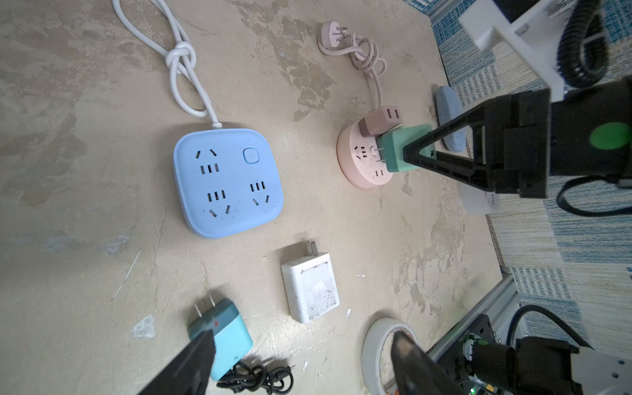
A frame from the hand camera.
Is 400 mm of forward travel enough to carry the fingertips beyond the point where they line up with the pink round power strip at pixel (363, 166)?
Yes

I'm trying to figure out the layout here. Is the blue square power strip at pixel (224, 166) on the left or the right of the pink round power strip at pixel (363, 166) in the photo?
Left

Looking at the blue square power strip at pixel (224, 166), would the pink round power strip at pixel (363, 166) have to come closer to the camera or go farther from it to end up there?
Closer

